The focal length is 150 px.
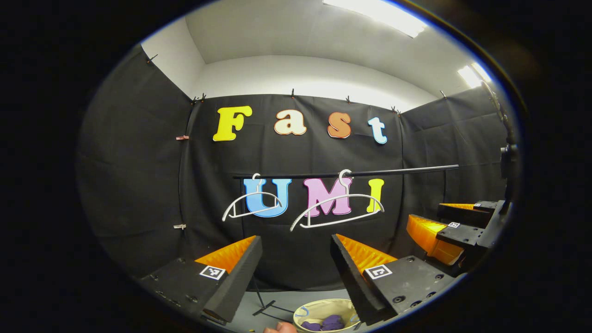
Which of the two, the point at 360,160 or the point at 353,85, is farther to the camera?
the point at 353,85

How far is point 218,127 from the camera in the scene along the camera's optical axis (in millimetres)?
966

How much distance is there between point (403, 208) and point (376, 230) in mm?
337

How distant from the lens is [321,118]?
3.468 feet

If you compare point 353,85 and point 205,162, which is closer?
point 205,162

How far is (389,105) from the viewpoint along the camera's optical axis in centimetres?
121.8

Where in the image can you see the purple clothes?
(326, 322)

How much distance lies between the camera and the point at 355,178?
3.321 ft

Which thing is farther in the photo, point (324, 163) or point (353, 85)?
point (353, 85)

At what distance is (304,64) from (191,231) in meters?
2.439

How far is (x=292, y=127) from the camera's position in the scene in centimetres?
103.6

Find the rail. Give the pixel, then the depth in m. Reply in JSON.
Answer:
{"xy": [347, 174], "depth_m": 0.453}

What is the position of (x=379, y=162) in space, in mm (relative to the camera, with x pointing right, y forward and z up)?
(673, 1031, 47)

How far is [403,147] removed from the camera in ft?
3.475

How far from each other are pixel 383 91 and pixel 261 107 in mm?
1660

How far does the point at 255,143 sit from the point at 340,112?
72.0 cm

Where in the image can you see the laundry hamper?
(307, 309)

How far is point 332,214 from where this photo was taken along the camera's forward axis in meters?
0.953

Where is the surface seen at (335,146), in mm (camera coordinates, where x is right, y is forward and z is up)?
(290, 1024, 171)

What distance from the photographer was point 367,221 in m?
0.968
